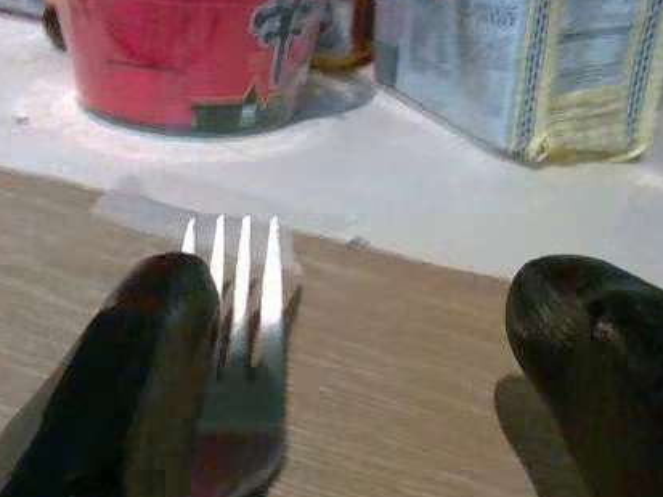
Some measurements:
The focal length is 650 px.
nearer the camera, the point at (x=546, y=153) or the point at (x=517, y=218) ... The point at (x=517, y=218)
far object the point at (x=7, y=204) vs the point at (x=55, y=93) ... The point at (x=55, y=93)
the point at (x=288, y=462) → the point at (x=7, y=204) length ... 5 inches
